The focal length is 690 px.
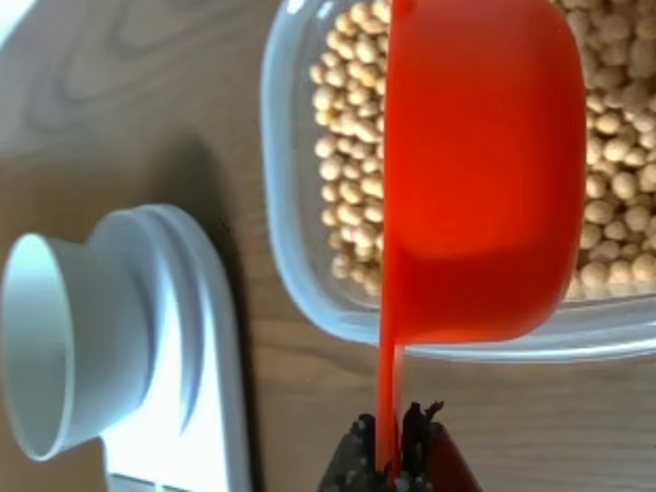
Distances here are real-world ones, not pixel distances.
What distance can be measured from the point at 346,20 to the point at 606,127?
91mm

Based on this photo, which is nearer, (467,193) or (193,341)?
(467,193)

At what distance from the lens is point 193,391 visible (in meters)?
0.36

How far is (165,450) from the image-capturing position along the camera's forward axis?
0.40 meters

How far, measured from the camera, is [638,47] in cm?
15.7

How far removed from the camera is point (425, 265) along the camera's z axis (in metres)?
0.09

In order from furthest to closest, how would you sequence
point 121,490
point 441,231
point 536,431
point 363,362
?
point 121,490 > point 363,362 > point 536,431 > point 441,231

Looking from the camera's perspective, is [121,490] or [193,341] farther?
[121,490]

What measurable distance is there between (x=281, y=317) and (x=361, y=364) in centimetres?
6.3

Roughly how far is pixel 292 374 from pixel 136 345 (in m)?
0.08

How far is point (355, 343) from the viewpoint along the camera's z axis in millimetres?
305

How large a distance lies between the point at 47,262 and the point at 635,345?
0.35m

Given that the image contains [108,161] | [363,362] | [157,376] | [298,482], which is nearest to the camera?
[363,362]

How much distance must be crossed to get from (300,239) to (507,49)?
13.0 cm

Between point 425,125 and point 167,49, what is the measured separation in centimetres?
38.4

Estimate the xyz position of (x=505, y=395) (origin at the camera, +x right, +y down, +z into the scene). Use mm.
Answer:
(64, 54, 243)

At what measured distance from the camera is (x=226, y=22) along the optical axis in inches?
15.28

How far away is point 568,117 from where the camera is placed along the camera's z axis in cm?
9.6

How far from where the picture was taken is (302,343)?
0.34 metres

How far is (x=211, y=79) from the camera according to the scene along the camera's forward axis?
0.40m

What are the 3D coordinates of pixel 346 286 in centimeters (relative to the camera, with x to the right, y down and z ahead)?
(0.6, 1.2, 21.0)

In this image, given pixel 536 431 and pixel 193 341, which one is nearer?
pixel 536 431

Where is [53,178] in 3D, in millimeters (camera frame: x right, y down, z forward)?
(-236, -58, 609)
